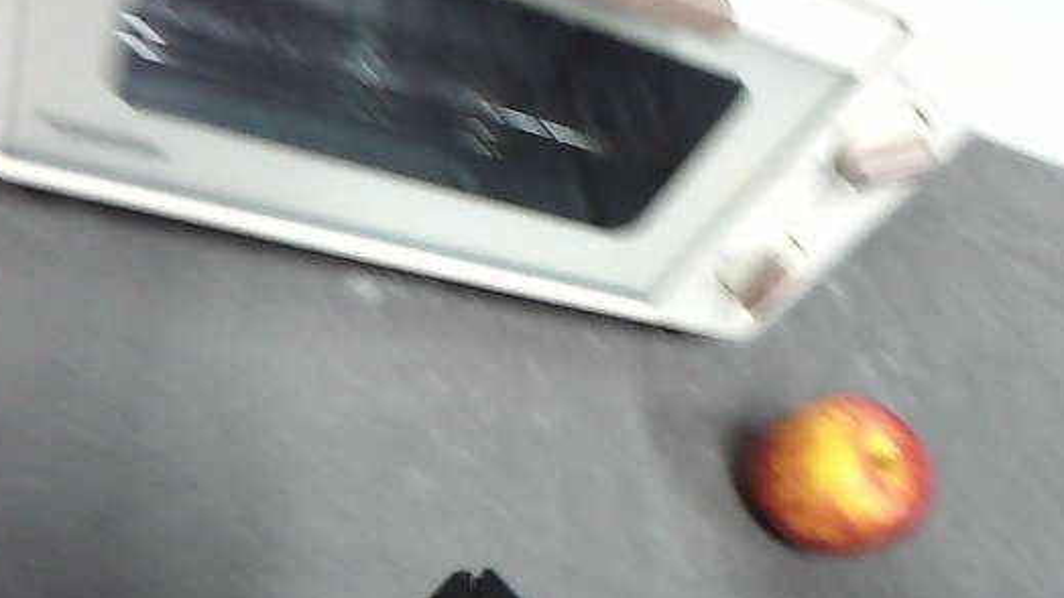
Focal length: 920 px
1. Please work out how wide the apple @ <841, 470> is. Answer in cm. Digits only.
8.4
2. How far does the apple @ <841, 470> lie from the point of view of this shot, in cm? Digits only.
42.1
